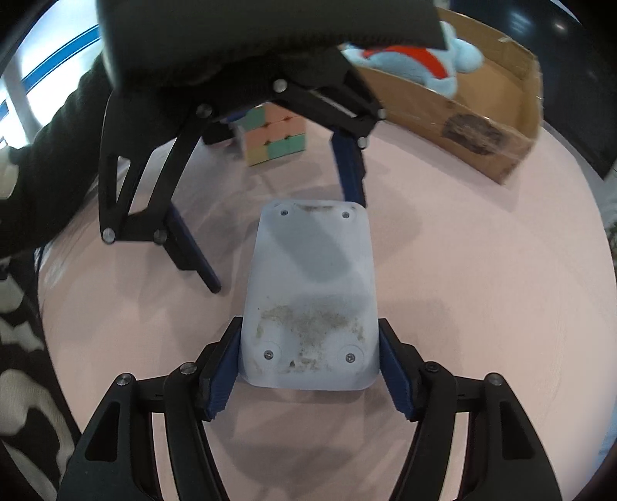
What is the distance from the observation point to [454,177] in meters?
0.20

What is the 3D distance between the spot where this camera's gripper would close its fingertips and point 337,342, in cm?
3.1

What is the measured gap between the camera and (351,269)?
0.383ft

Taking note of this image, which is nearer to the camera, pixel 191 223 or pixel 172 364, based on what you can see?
pixel 172 364

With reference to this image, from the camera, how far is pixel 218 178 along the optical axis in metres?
0.20

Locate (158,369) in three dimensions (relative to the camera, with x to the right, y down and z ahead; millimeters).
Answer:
(-96, 73, 121)

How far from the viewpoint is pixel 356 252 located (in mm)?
122

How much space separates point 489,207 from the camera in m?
0.19

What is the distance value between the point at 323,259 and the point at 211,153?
0.18 m

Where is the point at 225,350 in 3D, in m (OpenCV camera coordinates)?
(-0.033, 0.037, 0.087)

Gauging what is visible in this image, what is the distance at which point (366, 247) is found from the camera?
0.12 meters

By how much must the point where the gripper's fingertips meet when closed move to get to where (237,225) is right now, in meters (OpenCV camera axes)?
(-0.052, -0.060, 0.043)

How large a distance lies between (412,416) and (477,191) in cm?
23.4

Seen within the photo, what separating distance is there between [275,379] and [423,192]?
189mm

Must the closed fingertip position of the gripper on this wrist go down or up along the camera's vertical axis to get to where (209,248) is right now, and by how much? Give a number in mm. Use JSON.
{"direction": "up", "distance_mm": 43}

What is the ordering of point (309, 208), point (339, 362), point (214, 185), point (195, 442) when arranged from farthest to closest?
point (214, 185) > point (309, 208) > point (339, 362) > point (195, 442)

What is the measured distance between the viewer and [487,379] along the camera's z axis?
60 millimetres

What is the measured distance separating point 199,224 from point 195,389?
0.13 meters

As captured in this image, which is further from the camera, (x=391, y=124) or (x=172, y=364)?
(x=391, y=124)

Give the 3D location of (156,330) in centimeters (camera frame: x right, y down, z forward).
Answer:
(-10.1, 4.9, 13.4)

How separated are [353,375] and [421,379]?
0.117 ft

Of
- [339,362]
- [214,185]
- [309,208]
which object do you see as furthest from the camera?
[214,185]

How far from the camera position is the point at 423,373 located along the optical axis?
0.07 metres

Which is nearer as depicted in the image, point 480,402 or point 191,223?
point 480,402

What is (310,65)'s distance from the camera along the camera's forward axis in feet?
0.23

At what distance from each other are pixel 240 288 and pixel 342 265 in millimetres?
69

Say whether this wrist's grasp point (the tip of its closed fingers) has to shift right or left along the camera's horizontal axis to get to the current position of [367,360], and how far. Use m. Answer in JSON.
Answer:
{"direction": "right", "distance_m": 0.026}
